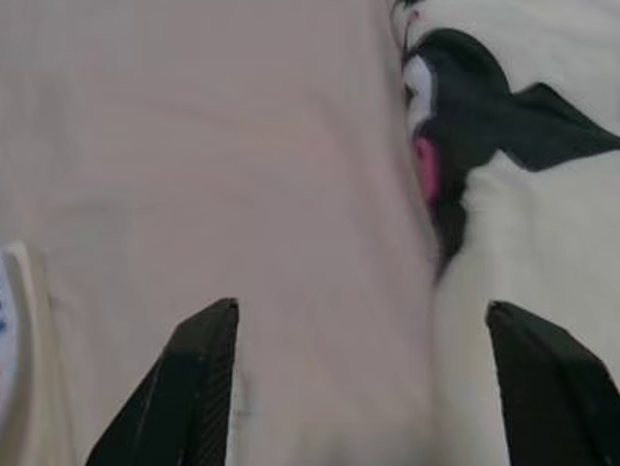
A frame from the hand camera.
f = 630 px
**Question:** Estimate the true distance between the surface at (x=91, y=44) and the surface at (x=606, y=72). (in millimeters)
**Answer:** 423

**Question:** need distance the surface at (x=214, y=351) to the surface at (x=525, y=233)
(in millimeters)
**Answer:** 267

**Question:** Give an estimate of the distance between the surface at (x=55, y=304) and the surface at (x=414, y=455). (in millimeters)
**Answer:** 251

**Question:** camera distance: the surface at (x=414, y=455) less than the surface at (x=214, y=351)?
**Answer:** No

**Question:** How far back from the lens is the surface at (x=55, y=304)? (in millimeters)
**Answer:** 420

**Question:** For my depth test, please say which of the surface at (x=525, y=233) and the surface at (x=562, y=24) is the farther object.
**Answer:** surface at (x=562, y=24)

**Question:** Find the distance between the surface at (x=91, y=44) and the camera. (in millimeters)
**Answer:** 567

